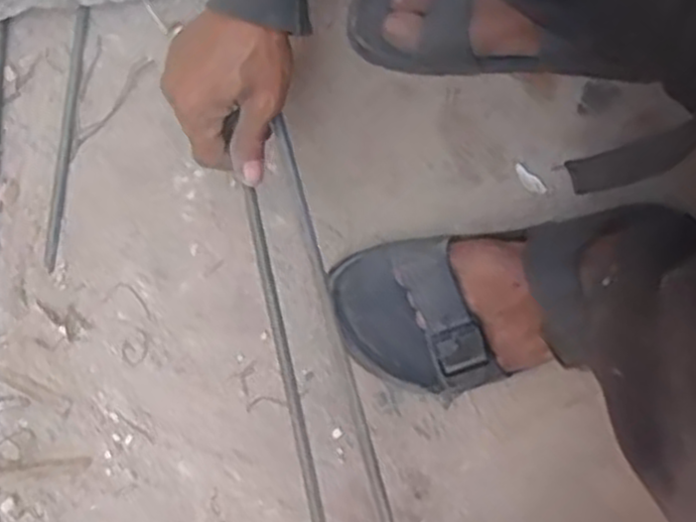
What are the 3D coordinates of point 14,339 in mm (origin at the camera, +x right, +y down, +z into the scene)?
(-250, 58, 577)

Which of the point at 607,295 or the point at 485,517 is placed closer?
the point at 607,295

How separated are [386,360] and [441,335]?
0.04 meters

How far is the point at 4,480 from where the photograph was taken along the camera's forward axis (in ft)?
1.87

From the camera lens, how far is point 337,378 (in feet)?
1.98

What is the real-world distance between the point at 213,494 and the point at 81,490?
0.311 ft

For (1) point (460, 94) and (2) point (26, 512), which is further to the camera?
(1) point (460, 94)

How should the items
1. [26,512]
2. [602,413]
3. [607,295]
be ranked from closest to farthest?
[607,295]
[26,512]
[602,413]

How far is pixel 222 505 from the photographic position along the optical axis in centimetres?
59.3

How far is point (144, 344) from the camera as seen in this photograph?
59.7 centimetres

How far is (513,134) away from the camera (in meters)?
0.65

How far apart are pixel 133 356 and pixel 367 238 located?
0.20 m

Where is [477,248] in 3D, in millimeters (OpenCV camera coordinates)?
(90, -13, 591)

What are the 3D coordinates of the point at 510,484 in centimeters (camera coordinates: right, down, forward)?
(11.2, 15.6, 62.7)

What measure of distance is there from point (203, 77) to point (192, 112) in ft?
0.07

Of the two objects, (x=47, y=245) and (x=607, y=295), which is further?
(x=47, y=245)

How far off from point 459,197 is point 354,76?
129 millimetres

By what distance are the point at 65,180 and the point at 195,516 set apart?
26.5 centimetres

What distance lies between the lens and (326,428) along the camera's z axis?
2.006 feet

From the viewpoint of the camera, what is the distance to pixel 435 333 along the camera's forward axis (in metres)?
0.59

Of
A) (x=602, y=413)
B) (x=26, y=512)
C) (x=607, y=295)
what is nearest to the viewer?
(x=607, y=295)

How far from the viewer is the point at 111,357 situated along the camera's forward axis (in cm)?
59.0

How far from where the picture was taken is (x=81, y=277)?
592 mm
